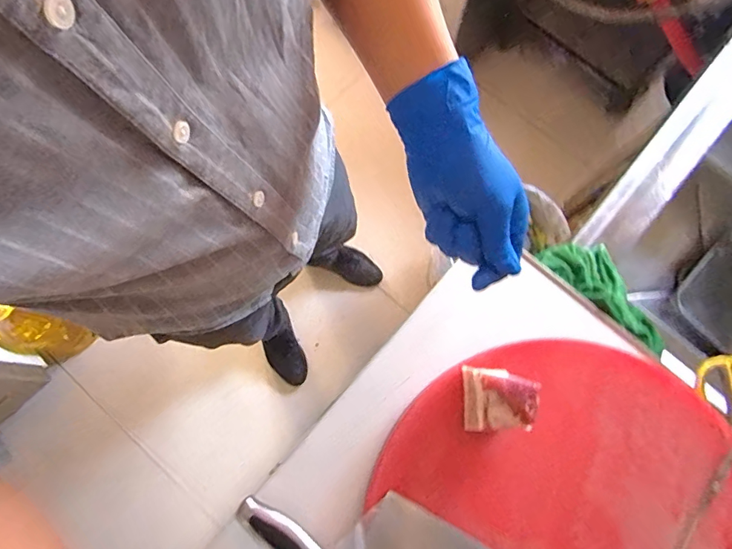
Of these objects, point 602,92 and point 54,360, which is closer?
point 54,360

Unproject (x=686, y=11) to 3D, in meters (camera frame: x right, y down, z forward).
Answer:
(0.806, -0.660, 1.096)

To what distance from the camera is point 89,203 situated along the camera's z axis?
0.21 m

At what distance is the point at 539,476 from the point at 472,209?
292 mm

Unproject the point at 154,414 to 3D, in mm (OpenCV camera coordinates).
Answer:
(-624, 413, 1288)

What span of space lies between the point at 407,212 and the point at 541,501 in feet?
3.51

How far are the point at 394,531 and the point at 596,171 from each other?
1.47 m

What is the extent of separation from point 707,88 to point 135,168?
2.774ft

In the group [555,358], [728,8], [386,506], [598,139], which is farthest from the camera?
[598,139]

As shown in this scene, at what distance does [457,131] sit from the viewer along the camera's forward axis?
31.6cm

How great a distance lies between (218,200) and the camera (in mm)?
278

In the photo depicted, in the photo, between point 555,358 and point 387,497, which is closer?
point 387,497

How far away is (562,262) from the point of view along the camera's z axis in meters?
0.56

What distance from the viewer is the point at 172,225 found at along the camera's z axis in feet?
0.85

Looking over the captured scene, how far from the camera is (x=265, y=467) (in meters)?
1.19

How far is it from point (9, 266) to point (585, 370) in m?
0.49

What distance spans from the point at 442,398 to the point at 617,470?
0.19 meters

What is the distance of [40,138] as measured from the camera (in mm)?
174

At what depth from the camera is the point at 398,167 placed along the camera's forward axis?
141.6cm

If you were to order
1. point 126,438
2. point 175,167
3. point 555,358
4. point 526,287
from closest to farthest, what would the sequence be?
1. point 175,167
2. point 555,358
3. point 526,287
4. point 126,438

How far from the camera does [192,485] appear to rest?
123.1 cm

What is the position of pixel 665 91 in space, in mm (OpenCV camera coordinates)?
(948, -580, 1382)

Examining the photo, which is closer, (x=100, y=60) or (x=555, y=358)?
(x=100, y=60)
